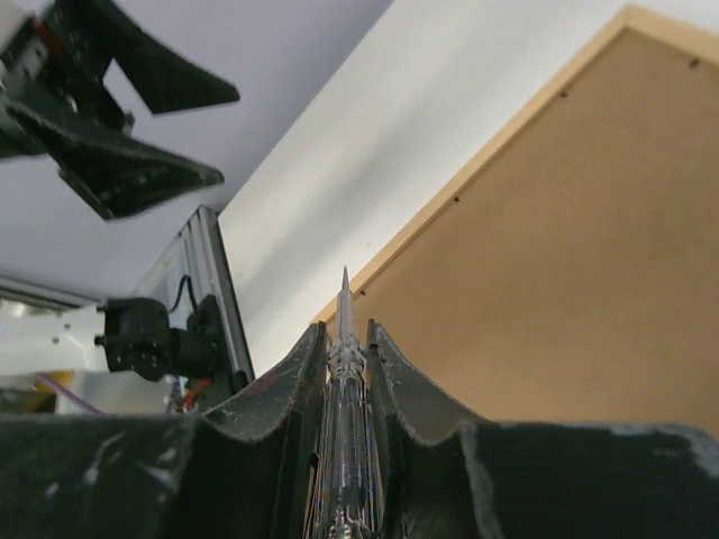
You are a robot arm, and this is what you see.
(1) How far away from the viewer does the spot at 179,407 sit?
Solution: 627mm.
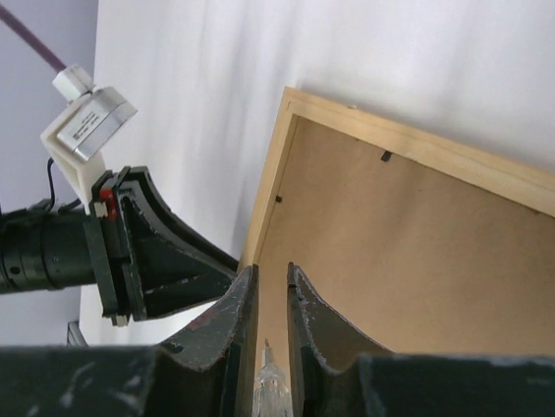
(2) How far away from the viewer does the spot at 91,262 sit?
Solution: 259mm.
